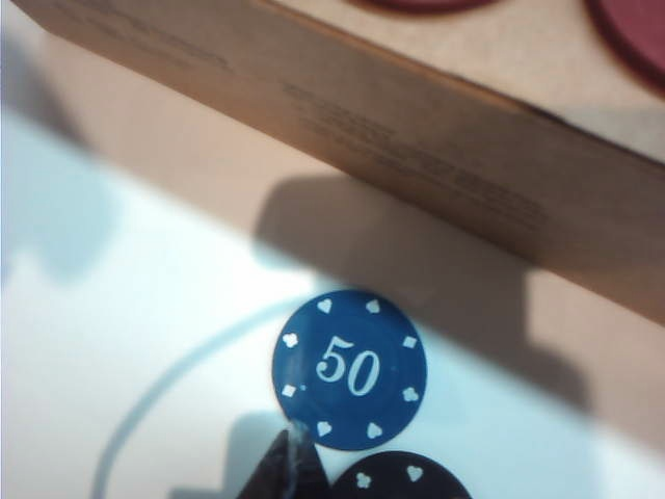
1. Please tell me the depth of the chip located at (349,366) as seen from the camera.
119mm.
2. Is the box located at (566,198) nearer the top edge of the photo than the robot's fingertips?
Yes.
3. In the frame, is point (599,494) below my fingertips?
Yes.
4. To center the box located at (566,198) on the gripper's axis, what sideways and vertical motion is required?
Right 45mm, up 50mm.
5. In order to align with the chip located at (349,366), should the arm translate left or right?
Right.
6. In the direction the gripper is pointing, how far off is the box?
6mm.
